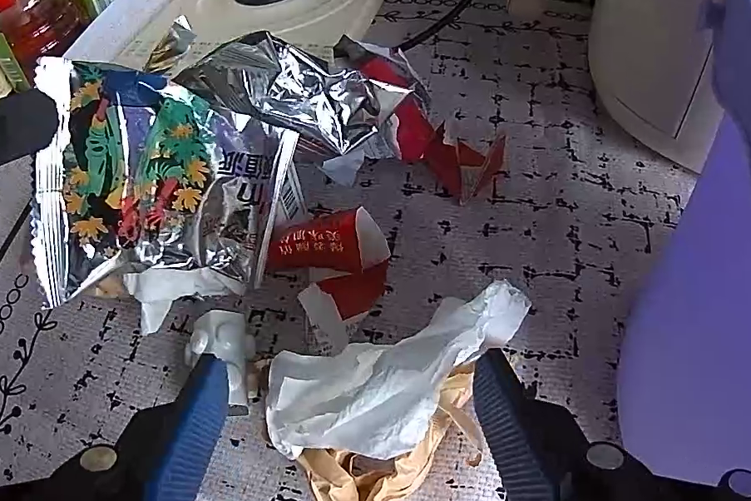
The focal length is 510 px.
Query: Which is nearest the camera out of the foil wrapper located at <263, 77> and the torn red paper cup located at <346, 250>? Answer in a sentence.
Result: Weighing the foil wrapper located at <263, 77> against the torn red paper cup located at <346, 250> for camera distance, the nearer is the foil wrapper.
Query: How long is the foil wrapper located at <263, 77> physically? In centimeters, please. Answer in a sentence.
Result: Taking its longest dimension, the foil wrapper located at <263, 77> measures about 8.0 cm.
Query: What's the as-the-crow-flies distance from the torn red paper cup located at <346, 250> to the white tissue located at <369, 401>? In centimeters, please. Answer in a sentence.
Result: The 3D distance between the torn red paper cup located at <346, 250> and the white tissue located at <369, 401> comes to 8.5 cm.
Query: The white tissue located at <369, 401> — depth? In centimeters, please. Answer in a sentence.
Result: The camera is separated from the white tissue located at <369, 401> by 14.4 cm.
